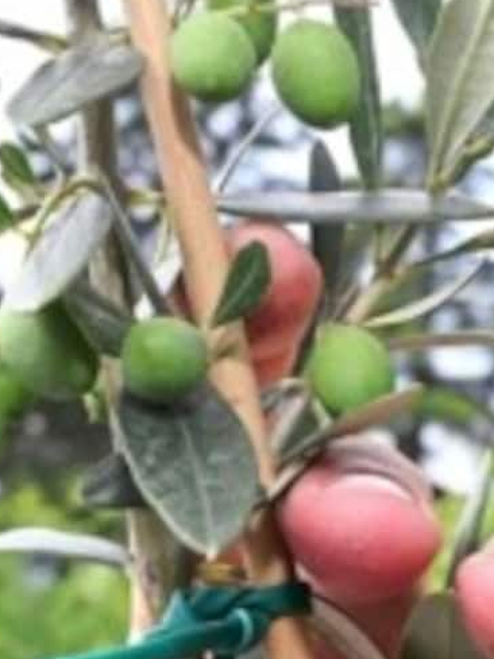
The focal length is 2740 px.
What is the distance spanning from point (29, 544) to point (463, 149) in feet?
0.37

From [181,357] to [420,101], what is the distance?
3.1 inches

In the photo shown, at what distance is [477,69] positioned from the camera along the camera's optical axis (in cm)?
50

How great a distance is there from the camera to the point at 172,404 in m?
0.47

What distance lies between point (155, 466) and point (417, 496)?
0.06 m

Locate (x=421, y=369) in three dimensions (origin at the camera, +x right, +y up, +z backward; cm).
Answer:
(44, -10, -696)

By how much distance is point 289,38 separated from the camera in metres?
0.50

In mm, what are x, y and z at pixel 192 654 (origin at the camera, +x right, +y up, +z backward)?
(-9, -55, -470)

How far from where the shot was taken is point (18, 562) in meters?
5.10

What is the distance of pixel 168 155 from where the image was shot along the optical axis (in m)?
0.49

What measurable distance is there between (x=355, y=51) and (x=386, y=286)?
5 centimetres

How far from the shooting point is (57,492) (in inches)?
299

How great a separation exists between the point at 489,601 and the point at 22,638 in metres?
4.74

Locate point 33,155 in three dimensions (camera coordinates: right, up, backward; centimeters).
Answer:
(-4, 4, -56)

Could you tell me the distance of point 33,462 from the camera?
352 inches

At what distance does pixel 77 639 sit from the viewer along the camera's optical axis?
4.97 meters

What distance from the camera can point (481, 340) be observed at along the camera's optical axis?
0.55m

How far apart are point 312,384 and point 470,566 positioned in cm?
4
